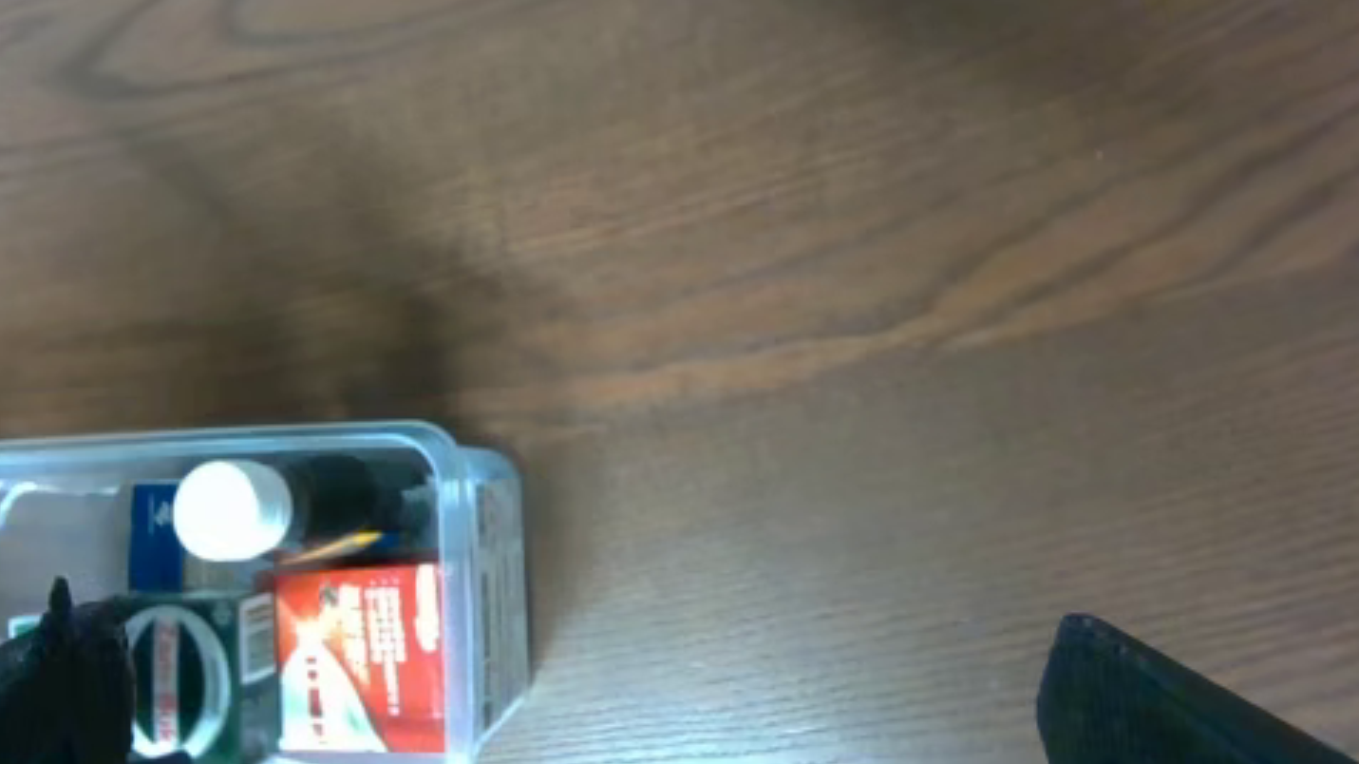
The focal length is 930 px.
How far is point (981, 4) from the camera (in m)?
0.369
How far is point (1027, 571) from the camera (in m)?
0.345
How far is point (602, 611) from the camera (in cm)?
38.6
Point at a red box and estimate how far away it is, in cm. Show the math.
Location: (360, 654)
Edge pixels: (360, 568), (360, 751)
Size in pixels = 751 - 568 = 183 px
Real size ≈ 6.6 cm
Depth = focal length · real size / size in pixels = 930 · 6.6 / 183 = 33.5 cm
